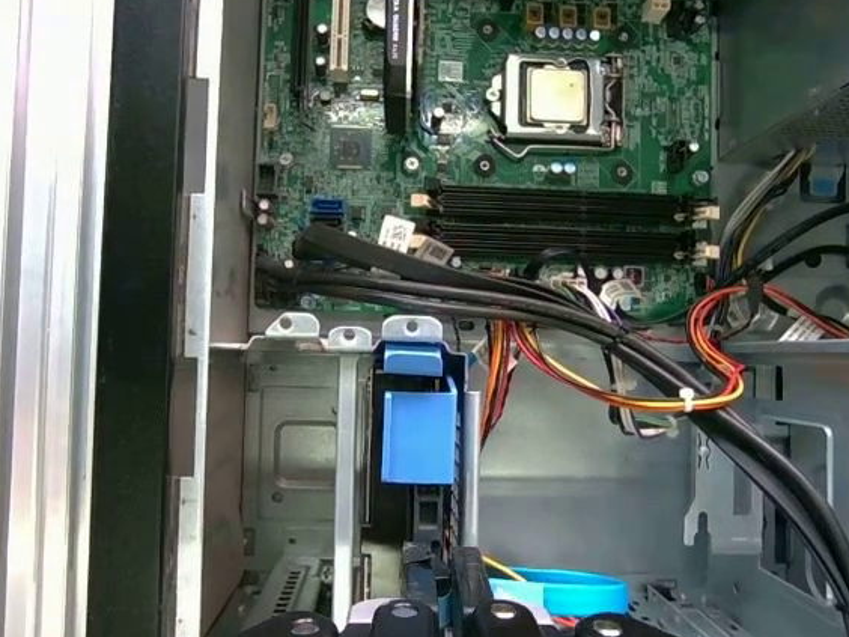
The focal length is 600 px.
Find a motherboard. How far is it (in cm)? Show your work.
Pixel: (477, 118)
Edges: (260, 138), (711, 142)
Span in pixels = sqrt((711 - 260)^2 + (142 - 138)^2) = 451 px
Physical span ≈ 24.5 cm
Depth = focal length * physical span / span in pixels = 600 * 24.5 / 451 = 32.6 cm
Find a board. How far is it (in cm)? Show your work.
Pixel: (471, 35)
Edges: (276, 112), (711, 112)
Span in pixels = 711 - 276 = 435 px
Physical span ≈ 23.7 cm
Depth = focal length * physical span / span in pixels = 600 * 23.7 / 435 = 32.7 cm
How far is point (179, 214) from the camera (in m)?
0.16
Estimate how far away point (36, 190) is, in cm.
32.5
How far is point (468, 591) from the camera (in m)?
0.13
